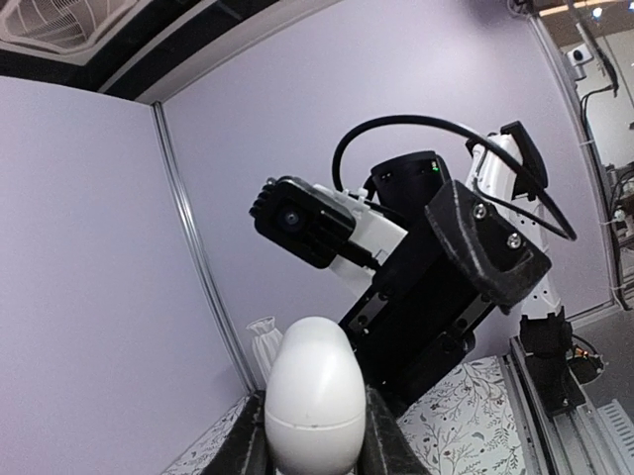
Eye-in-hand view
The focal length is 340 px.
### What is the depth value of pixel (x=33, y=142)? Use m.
about 0.539 m

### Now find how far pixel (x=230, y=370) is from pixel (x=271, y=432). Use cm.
about 94.7 cm

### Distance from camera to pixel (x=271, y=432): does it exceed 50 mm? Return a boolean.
true

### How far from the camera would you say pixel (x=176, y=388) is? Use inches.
about 28.1 in

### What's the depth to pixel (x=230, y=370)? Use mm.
about 911 mm

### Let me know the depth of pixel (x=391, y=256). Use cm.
about 17.1 cm

